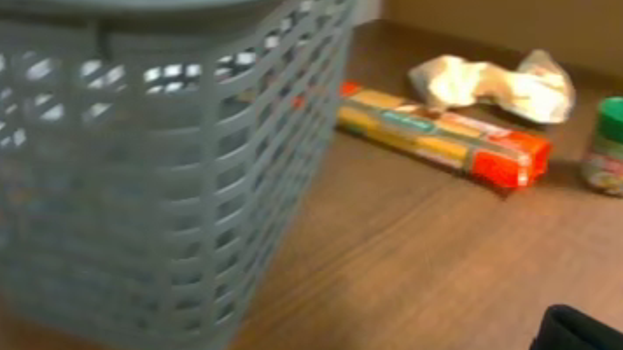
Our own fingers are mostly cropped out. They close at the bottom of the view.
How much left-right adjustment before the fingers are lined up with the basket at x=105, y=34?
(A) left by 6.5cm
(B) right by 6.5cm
(A)
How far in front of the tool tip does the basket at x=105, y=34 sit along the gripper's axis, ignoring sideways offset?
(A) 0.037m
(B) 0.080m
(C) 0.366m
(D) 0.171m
(D)
